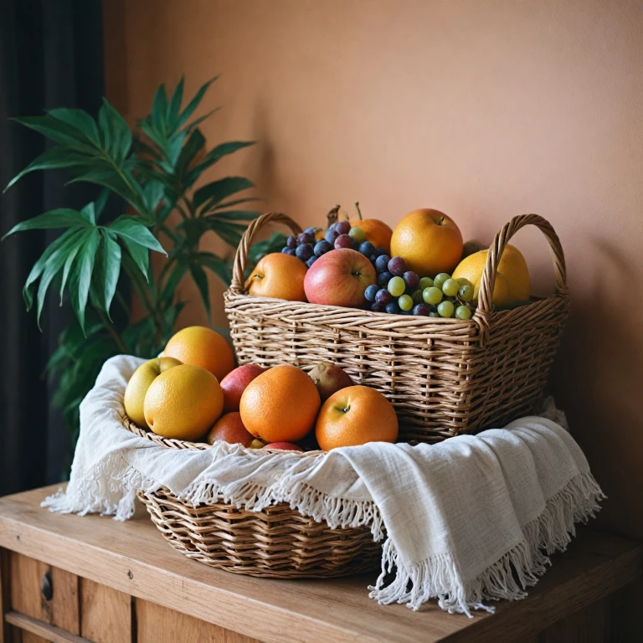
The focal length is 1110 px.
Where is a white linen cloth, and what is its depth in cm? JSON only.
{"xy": [373, 486], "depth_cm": 102.5}
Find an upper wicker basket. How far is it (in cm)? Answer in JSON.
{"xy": [415, 348], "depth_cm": 113.2}
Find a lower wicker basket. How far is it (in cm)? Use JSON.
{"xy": [256, 532], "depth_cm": 109.0}
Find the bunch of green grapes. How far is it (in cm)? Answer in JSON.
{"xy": [418, 292], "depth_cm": 117.0}
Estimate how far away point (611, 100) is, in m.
1.241
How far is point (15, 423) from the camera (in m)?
1.583
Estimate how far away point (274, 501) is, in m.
1.057
